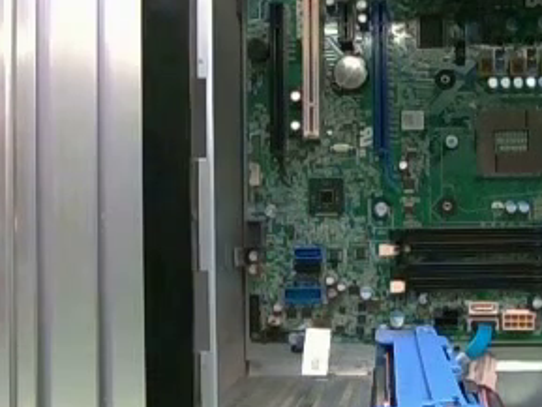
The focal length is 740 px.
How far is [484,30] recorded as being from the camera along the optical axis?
428 millimetres

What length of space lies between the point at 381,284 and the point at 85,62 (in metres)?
0.236

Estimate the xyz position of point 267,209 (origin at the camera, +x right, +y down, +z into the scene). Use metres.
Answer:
(-0.001, 0.003, 0.450)

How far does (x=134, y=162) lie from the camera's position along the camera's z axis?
0.488 metres

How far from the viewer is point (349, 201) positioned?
44.1 cm

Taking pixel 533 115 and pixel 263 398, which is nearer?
pixel 263 398

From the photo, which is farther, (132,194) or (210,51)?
(132,194)

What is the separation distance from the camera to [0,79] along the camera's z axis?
50.7 cm

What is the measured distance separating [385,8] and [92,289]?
0.830 ft

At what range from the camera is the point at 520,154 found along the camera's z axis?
420 mm

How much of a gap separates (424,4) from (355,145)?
0.308 ft

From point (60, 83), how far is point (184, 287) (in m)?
0.251

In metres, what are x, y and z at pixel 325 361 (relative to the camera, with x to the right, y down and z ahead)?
(0.028, 0.081, 0.379)

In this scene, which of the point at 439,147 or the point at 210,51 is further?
the point at 439,147

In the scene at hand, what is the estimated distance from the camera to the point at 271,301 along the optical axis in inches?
17.63

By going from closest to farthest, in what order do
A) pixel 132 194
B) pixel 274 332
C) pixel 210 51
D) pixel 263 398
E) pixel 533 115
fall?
1. pixel 210 51
2. pixel 263 398
3. pixel 533 115
4. pixel 274 332
5. pixel 132 194

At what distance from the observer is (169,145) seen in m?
0.299

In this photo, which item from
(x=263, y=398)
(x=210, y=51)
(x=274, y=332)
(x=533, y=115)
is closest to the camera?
(x=210, y=51)

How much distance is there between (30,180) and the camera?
501mm

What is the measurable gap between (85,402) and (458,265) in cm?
25.1

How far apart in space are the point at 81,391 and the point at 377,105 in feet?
0.849

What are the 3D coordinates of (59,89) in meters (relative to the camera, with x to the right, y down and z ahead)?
(-0.133, -0.073, 0.499)

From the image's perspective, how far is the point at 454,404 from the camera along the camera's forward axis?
0.561ft
